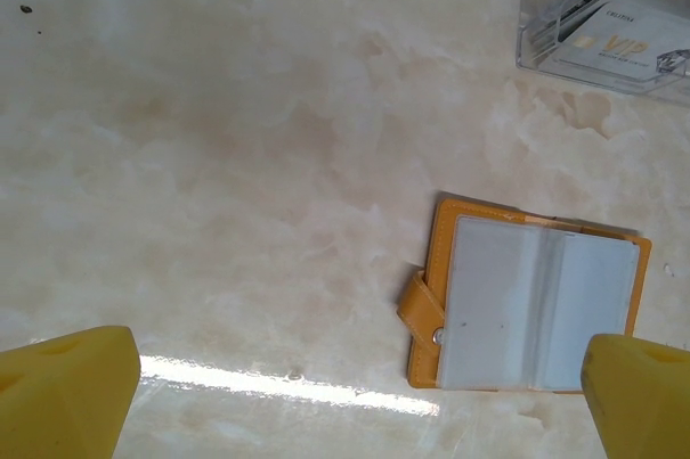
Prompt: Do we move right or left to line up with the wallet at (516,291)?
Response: Right.

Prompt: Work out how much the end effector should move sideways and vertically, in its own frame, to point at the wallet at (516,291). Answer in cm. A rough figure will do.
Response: Right: 9 cm and down: 9 cm.

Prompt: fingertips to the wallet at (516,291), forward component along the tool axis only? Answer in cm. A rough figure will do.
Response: 14 cm.

